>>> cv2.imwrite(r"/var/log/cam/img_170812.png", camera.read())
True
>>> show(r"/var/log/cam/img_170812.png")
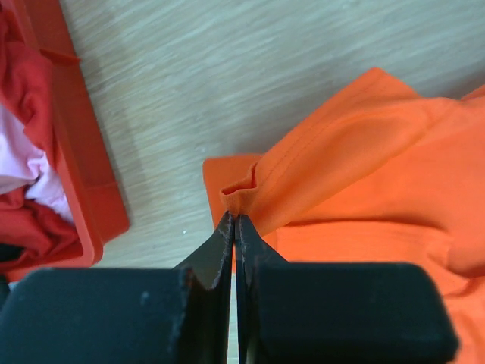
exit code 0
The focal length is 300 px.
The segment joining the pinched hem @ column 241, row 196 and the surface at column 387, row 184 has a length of 6.1 inches.
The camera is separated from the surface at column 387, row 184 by 10.2 inches.
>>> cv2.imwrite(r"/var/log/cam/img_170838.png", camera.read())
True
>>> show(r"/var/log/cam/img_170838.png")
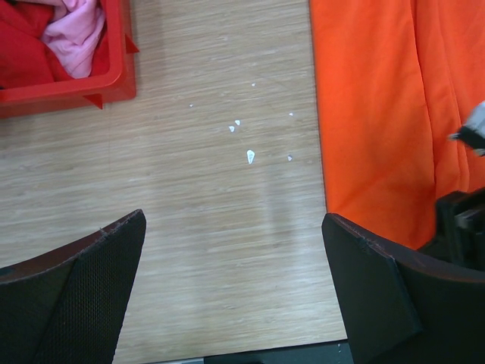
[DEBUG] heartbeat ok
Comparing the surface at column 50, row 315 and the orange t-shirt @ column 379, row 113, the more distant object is the orange t-shirt @ column 379, row 113.
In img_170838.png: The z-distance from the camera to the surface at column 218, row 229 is 13.9 inches.
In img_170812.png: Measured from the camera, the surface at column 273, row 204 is 8.1 inches away.
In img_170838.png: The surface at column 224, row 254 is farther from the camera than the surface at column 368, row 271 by 9.8 inches.
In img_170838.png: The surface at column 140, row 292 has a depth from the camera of 13.8 inches.
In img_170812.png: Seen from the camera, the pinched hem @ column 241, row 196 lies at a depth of 6.6 inches.
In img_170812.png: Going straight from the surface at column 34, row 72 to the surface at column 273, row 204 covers 9.1 inches.
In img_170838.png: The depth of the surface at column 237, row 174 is 14.1 inches.
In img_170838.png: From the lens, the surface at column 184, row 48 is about 14.9 inches away.
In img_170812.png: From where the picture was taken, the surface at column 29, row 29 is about 10.7 inches away.
